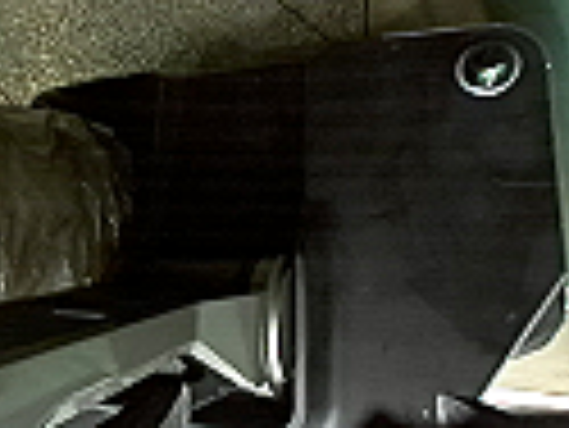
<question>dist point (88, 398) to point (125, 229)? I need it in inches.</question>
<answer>11.0</answer>
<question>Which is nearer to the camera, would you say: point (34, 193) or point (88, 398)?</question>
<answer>point (88, 398)</answer>
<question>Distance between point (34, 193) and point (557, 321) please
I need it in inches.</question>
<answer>18.1</answer>
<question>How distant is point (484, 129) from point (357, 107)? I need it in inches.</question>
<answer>4.8</answer>
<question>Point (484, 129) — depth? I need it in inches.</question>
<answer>15.8</answer>
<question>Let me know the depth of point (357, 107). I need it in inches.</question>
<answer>17.0</answer>
